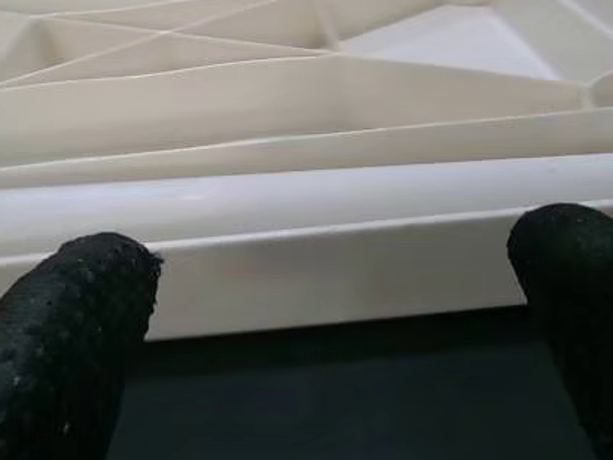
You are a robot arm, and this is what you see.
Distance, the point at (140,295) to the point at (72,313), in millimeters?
They're about 20 mm apart.
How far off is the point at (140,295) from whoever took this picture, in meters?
Roughly 0.093 m.
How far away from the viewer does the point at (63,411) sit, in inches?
Looks like 2.6 in.
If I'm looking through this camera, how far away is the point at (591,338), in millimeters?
Approximately 80 mm.
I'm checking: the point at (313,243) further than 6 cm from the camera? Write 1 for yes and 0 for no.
1
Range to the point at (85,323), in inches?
I'd estimate 2.9 in.
